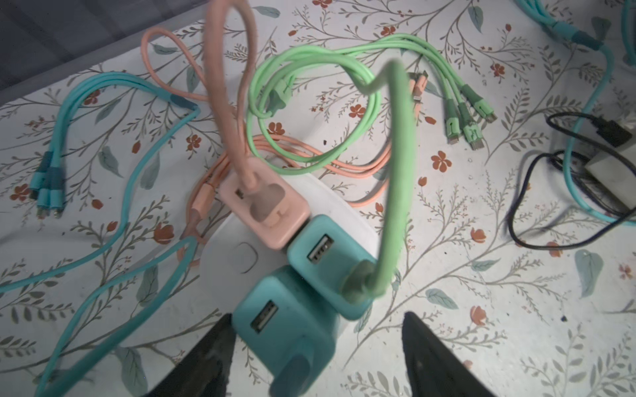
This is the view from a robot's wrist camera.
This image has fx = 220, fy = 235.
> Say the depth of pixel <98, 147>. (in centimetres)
It's 19.3 centimetres away.
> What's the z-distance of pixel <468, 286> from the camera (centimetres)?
That's 16.2 centimetres.
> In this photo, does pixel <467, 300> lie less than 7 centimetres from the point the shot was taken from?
No
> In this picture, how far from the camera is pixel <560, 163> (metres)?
Approximately 0.181 metres.
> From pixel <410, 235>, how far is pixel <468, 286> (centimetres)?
Looks like 5.2 centimetres.
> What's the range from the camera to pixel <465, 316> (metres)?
0.158 metres from the camera.
